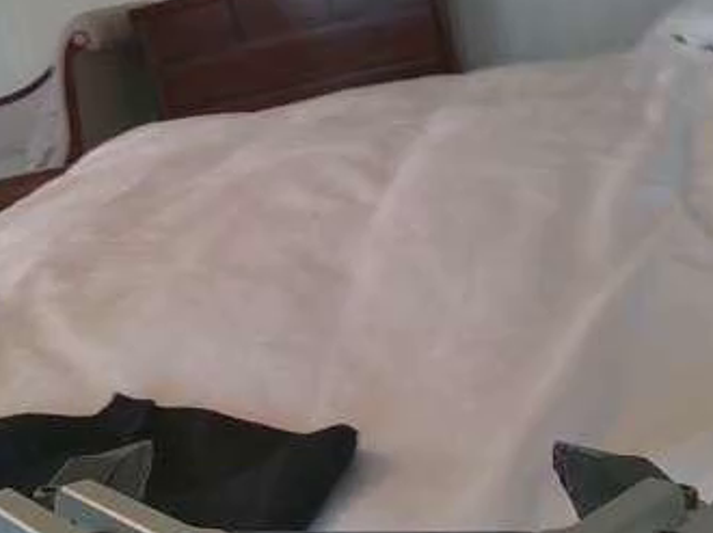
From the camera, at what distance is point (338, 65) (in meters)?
3.024

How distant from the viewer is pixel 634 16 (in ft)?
10.671

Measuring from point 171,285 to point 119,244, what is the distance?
18.0cm

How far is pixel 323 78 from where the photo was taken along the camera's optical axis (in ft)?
10.006

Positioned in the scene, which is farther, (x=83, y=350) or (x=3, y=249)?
(x=3, y=249)

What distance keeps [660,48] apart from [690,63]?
0.247m

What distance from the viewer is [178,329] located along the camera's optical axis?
63.0 cm

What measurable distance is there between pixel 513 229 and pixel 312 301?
16.7cm

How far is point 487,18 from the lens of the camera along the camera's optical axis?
334.1 cm

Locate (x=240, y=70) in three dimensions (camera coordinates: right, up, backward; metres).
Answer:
(-0.428, 0.722, -3.090)

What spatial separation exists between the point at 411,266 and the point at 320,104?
838 mm

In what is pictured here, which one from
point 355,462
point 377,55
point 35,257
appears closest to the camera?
point 355,462

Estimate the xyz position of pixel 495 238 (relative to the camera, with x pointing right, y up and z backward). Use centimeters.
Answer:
(10.6, 2.1, -65.8)

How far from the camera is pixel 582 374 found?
456mm

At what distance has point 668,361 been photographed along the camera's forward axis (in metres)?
0.450

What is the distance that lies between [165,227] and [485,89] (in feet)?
1.979

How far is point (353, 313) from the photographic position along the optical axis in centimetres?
59.4

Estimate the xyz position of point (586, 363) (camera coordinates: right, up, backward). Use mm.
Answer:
(124, -53, -465)

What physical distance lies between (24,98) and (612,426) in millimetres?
3671

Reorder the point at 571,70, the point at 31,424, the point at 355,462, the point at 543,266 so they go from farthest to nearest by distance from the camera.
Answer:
the point at 571,70 > the point at 543,266 > the point at 31,424 > the point at 355,462

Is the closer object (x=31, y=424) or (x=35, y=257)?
(x=31, y=424)

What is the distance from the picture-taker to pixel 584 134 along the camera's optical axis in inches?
33.72

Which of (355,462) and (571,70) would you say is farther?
(571,70)
